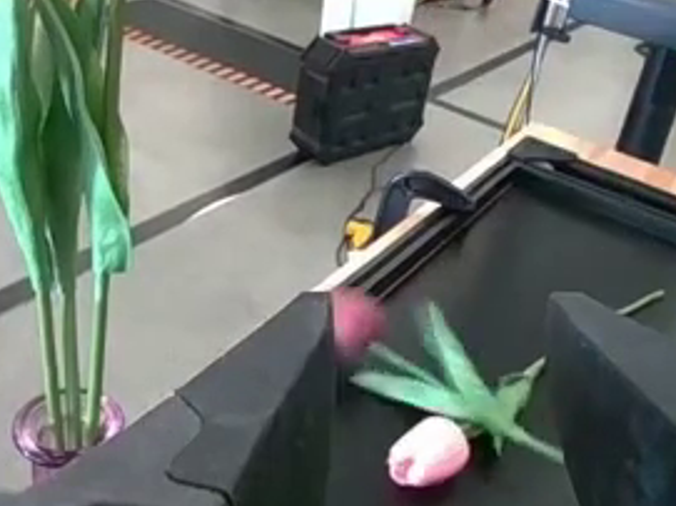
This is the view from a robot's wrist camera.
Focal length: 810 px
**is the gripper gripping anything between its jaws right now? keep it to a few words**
no, its jaws are open

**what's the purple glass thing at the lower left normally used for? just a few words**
holding flowers

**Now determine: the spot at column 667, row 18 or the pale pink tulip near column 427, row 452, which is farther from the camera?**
the spot at column 667, row 18

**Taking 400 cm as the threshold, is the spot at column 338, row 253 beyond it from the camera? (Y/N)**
N

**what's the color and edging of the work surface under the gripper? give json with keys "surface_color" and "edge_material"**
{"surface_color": "black", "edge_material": "light wood"}

